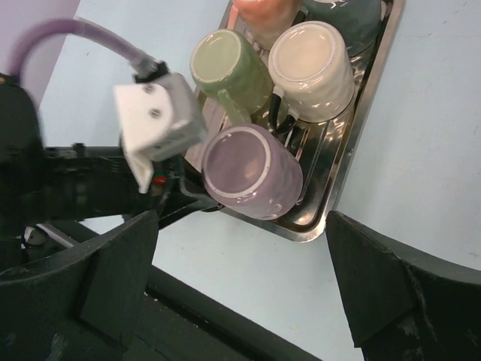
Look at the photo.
If rows were numbered upward starting from the bottom edge, which of the pink mug @ <267, 18> or the handle @ <237, 114> would be in a lower-numbered row?
=> the handle
If the photo is trimmed a little at a time from the top, which of the pink mug @ <267, 18> or the handle @ <237, 114> gets cut off first?
=> the pink mug
